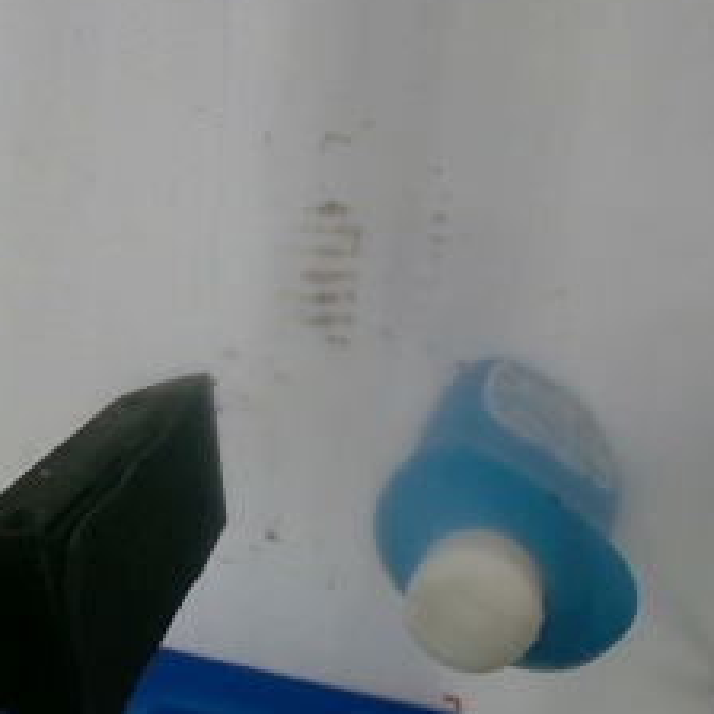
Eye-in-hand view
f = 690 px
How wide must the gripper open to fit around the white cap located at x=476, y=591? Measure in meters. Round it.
Approximately 0.03 meters.
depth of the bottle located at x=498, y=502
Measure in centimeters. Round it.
The depth is 18 centimeters.
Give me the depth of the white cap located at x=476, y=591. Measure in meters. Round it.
Around 0.16 meters.
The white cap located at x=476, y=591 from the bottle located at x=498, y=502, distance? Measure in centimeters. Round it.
That's roughly 3 centimeters.
